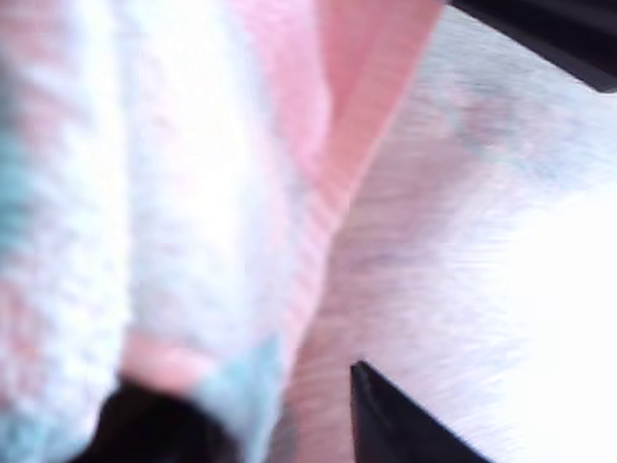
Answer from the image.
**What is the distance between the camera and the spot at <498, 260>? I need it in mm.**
From where the picture was taken, the spot at <498, 260> is about 253 mm away.

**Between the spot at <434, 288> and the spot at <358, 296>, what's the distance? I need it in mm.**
Measured in 3D, the distance from the spot at <434, 288> to the spot at <358, 296> is 38 mm.

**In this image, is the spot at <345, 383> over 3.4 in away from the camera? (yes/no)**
Yes.

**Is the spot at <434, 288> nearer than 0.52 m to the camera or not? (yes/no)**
Yes.

